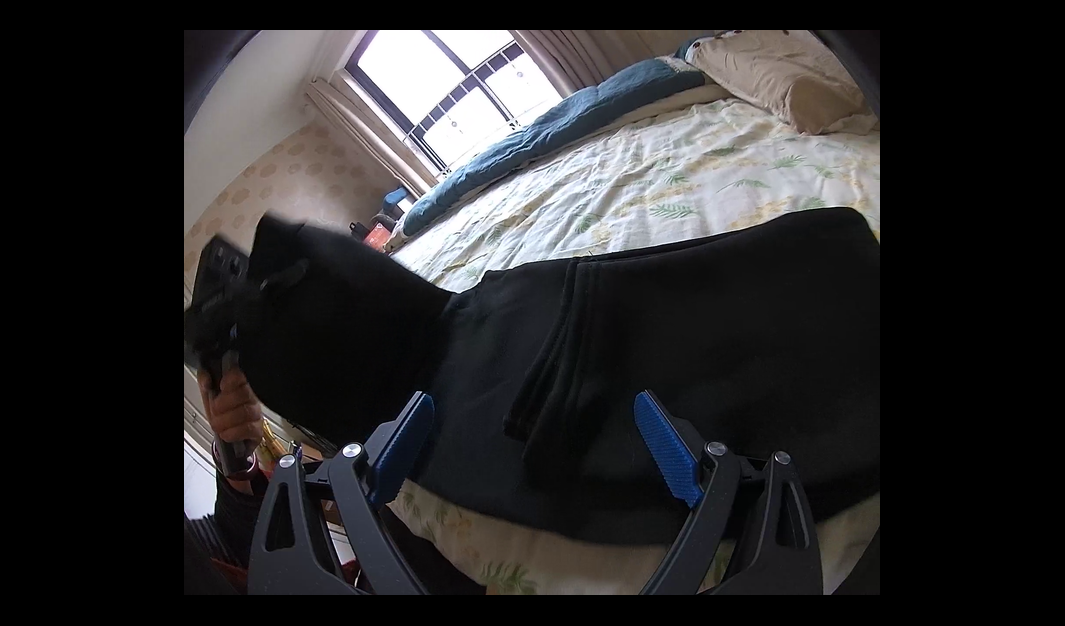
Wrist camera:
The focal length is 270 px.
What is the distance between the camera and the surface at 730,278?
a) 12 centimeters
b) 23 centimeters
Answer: a) 12 centimeters
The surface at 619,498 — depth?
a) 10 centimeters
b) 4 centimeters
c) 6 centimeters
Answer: a) 10 centimeters
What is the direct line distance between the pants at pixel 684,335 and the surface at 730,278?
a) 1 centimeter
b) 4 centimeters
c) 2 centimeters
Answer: b) 4 centimeters
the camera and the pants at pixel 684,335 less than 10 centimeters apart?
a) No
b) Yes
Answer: a) No
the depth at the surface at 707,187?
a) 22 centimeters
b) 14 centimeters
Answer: a) 22 centimeters
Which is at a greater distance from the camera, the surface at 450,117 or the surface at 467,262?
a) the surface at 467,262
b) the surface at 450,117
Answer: b) the surface at 450,117
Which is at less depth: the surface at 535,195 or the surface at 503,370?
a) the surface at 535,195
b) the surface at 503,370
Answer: b) the surface at 503,370
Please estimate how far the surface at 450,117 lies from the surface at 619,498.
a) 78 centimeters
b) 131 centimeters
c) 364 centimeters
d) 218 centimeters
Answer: d) 218 centimeters
